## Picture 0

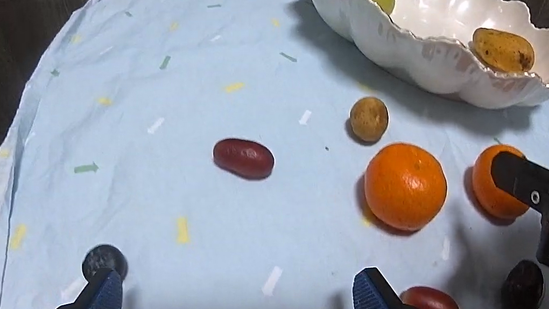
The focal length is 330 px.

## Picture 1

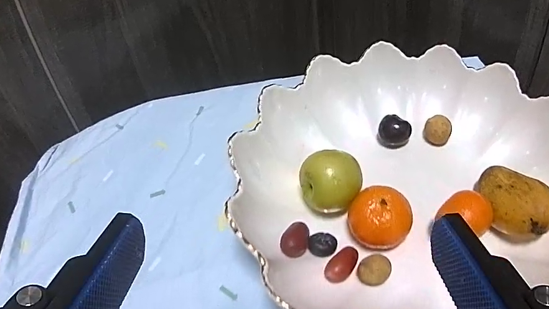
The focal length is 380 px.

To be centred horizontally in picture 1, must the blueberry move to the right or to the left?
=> left
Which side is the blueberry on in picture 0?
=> left
